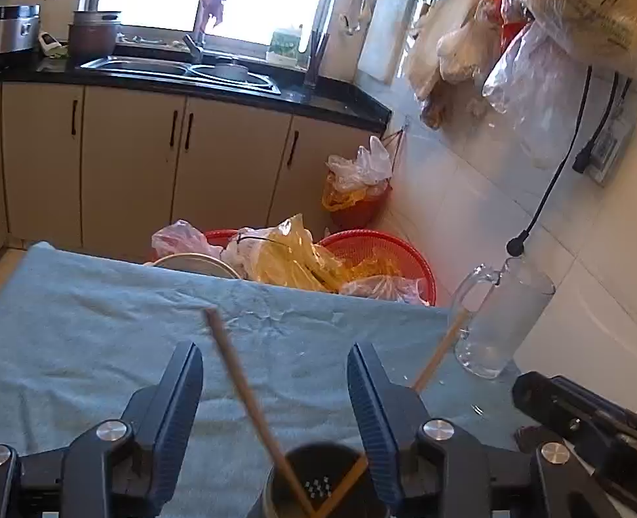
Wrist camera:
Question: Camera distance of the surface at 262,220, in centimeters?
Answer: It's roughly 151.7cm from the lens.

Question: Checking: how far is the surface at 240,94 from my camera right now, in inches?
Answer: 48.8in from the camera.

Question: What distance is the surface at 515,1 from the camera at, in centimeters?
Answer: Roughly 56.2cm.

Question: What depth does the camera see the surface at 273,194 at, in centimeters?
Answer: I'd say 146.5cm.

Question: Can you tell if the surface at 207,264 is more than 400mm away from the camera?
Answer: yes

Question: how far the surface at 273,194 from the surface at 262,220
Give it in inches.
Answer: Just about 4.6in.

